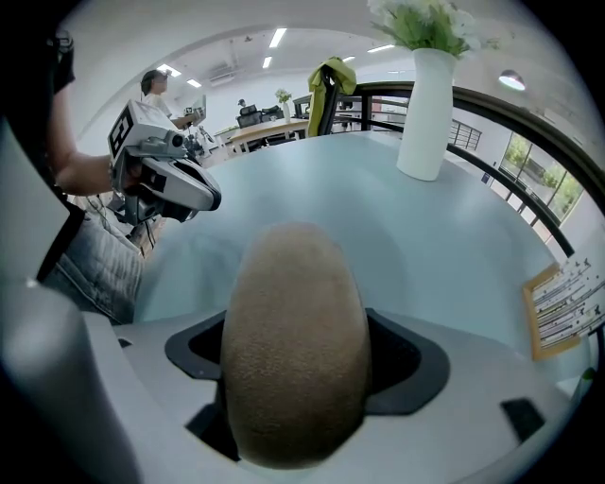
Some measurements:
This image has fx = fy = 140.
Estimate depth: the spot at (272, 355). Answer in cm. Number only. 4.7
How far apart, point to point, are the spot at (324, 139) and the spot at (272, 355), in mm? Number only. 595
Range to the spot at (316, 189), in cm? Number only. 23.0
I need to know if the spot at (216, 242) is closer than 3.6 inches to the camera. No.
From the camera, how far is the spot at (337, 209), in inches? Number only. 7.5
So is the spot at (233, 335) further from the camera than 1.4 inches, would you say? Yes.
